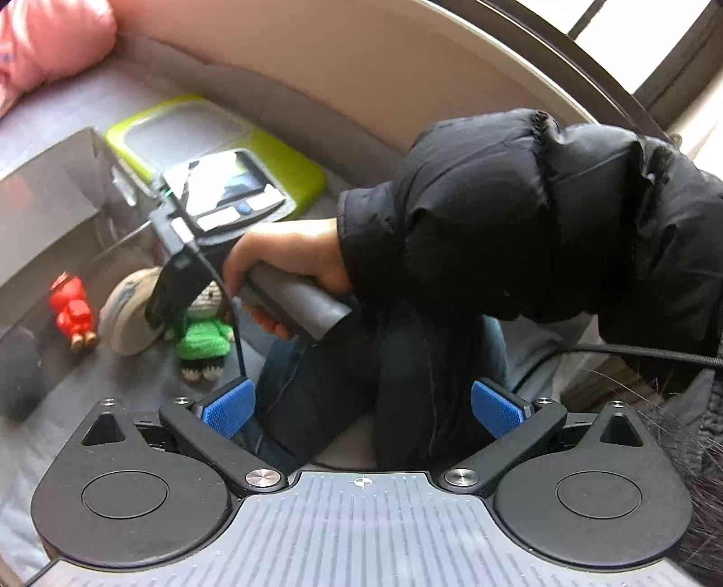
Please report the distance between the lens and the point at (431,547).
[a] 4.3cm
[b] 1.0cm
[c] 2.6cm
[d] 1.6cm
[a]
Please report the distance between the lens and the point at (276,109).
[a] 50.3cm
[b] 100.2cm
[a]
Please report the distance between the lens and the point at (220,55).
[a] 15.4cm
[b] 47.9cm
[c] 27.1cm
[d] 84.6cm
[b]
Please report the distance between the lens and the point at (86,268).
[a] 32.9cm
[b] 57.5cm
[a]
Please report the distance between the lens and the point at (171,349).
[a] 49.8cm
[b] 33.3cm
[b]
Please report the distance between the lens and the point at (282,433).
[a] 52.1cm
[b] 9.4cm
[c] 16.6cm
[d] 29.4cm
[d]
